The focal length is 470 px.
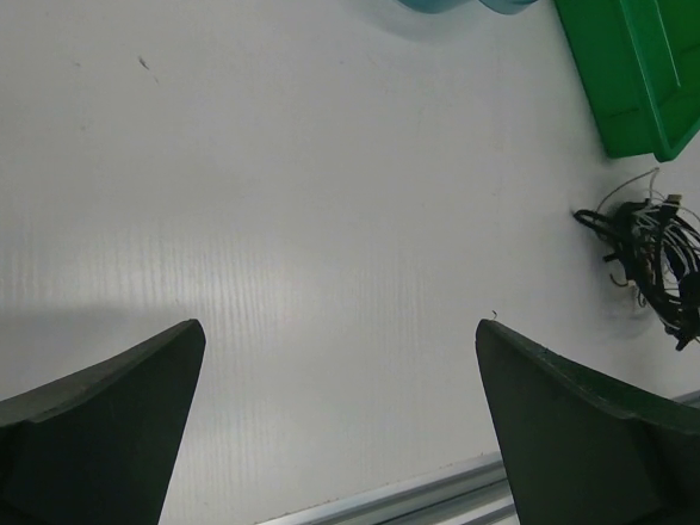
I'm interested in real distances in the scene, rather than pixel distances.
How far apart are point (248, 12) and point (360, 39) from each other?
0.087 meters

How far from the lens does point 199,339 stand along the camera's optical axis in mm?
147

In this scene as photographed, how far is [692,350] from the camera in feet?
2.043

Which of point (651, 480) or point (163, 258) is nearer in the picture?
point (651, 480)

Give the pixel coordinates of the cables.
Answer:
[656,264]

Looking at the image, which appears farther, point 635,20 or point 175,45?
point 635,20

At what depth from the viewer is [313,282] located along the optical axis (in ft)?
1.020

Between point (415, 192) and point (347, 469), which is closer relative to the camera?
point (347, 469)

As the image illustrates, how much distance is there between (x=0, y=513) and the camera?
2.44 inches

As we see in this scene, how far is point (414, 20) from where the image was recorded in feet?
1.241

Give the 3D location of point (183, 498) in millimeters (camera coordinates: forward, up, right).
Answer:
(259, -135, -96)

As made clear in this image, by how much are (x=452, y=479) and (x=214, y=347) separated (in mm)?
229

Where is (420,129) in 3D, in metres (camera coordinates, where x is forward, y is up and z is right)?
(0.373, 0.104, 0.053)

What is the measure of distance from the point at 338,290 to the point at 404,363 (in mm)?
80

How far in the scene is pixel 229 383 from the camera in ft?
0.906

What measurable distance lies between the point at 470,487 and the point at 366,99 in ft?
1.051

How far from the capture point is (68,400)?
0.270ft

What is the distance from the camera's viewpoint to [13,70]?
22.6 centimetres
